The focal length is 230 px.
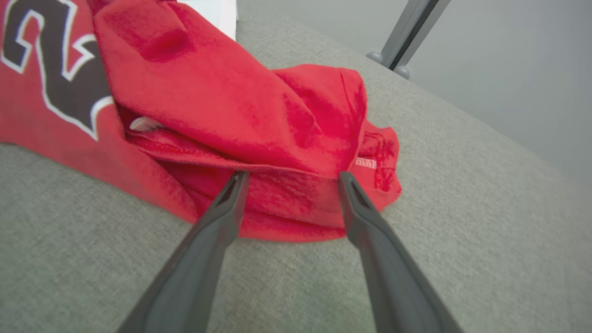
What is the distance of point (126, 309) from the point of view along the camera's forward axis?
94mm

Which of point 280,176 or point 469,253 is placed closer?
point 280,176

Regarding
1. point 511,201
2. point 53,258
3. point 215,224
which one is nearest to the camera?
point 215,224

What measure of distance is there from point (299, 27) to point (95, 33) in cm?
22.9

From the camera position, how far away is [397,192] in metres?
0.14

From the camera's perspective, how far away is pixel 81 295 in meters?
0.09

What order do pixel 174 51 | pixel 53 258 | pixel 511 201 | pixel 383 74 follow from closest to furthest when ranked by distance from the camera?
pixel 53 258 → pixel 174 51 → pixel 511 201 → pixel 383 74

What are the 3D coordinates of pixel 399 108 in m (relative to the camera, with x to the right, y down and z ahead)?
(0.101, -0.053, 0.213)

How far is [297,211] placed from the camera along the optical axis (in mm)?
121

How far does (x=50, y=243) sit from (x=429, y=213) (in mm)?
211

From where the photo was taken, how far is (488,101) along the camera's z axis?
44.8 cm

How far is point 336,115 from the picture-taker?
0.16 m

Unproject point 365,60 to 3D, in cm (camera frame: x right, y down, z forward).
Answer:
(8.3, -12.1, 26.0)

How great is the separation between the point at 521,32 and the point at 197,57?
1.709 ft

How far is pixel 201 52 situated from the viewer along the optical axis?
135 mm

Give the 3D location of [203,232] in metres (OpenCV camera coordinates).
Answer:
(-0.029, 0.022, 0.071)

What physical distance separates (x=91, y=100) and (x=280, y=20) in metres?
0.25

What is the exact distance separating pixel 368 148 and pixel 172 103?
12.3 centimetres

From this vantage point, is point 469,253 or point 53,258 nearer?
point 53,258

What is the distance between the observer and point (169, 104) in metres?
0.11

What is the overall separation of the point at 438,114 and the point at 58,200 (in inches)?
11.97

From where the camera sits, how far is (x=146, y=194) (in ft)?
0.34

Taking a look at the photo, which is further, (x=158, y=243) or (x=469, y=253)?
(x=469, y=253)
